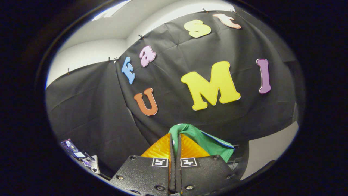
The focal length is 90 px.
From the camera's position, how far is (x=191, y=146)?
101mm

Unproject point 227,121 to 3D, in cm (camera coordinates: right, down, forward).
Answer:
(39.5, 20.0, 57.6)

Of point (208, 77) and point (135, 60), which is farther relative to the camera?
point (135, 60)

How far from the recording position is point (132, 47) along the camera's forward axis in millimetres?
787

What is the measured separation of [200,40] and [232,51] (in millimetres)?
237

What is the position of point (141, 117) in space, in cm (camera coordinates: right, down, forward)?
(-40.6, 24.8, 93.9)

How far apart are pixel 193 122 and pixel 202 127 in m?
0.097

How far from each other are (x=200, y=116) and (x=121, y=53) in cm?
174.7

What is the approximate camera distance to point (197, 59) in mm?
522

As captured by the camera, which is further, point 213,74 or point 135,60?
point 135,60

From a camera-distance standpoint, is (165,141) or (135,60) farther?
(135,60)

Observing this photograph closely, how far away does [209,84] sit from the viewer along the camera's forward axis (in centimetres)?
54.5

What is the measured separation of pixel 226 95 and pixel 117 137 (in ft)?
3.826

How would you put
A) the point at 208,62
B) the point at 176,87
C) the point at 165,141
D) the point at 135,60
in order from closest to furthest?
the point at 165,141
the point at 208,62
the point at 176,87
the point at 135,60

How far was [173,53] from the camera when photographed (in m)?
0.575

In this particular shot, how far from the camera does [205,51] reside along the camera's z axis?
0.476m

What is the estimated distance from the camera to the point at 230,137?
23.70 inches

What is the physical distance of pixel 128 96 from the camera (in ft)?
3.157

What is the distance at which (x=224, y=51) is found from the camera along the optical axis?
0.417 m

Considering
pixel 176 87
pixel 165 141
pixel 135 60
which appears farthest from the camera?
pixel 135 60

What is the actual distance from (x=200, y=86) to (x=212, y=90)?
0.095 m

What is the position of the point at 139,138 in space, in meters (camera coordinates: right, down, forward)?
(-0.467, 0.574, 0.920)

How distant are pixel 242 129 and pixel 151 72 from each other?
989 mm
